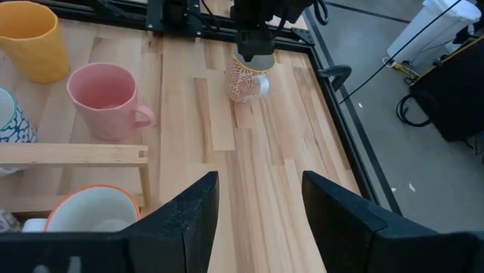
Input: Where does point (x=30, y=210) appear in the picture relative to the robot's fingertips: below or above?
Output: Below.
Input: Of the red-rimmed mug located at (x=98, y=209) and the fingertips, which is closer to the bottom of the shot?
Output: The red-rimmed mug located at (x=98, y=209).
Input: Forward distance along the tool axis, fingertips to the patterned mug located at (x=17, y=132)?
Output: Approx. 17.9 centimetres.
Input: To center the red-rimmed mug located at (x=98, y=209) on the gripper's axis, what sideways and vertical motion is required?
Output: 17.5 centimetres to the left, 12.1 centimetres down.
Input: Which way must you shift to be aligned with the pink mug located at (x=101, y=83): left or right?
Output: Left.
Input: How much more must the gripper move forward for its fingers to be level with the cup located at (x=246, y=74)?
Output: Approx. 36.6 centimetres.
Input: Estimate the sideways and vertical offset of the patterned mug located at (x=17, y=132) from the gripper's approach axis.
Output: 27.8 centimetres to the left, 4.1 centimetres down.
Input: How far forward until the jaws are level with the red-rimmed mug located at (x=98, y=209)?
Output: Approx. 13.9 centimetres.
